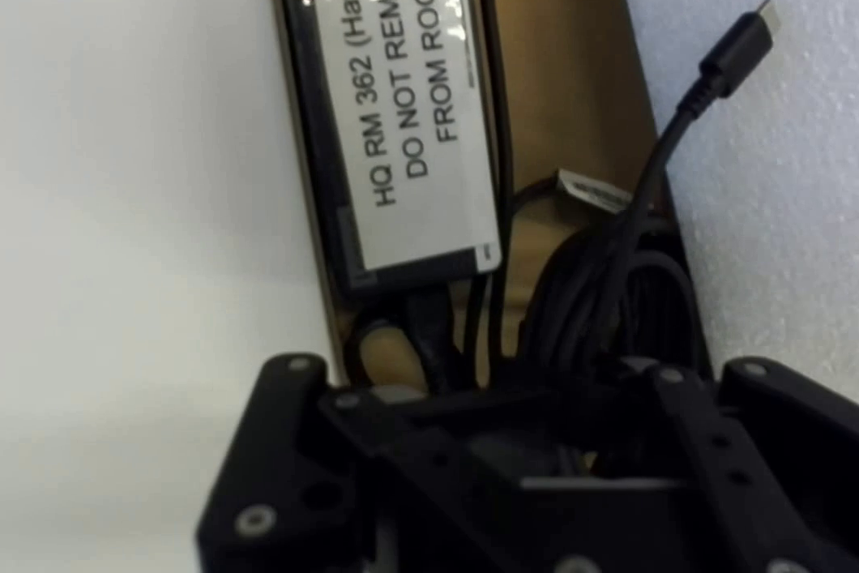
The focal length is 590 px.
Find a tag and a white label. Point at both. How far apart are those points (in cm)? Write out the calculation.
Tag: at (591, 190), depth ~ 20.1 cm
White label: at (437, 182), depth ~ 18.3 cm
Offset in the image plane ~ 5.3 cm
Depth offset = 20.1 - 18.3 = 1.8 cm
Straight-line distance = sqrt(offset in the image plane**2 + depth offset**2) = sqrt(5.3**2 + 1.8**2) = 5.6 cm
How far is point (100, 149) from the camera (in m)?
0.182
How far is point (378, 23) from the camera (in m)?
0.176
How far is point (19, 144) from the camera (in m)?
0.178
